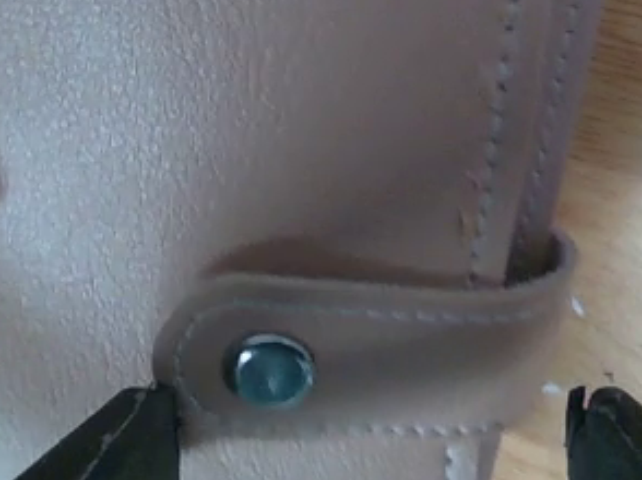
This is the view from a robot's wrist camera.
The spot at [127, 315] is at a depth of 9.7 cm.
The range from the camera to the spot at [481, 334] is 9.3 cm.
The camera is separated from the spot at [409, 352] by 9.3 cm.
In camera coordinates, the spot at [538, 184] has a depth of 8.8 cm.
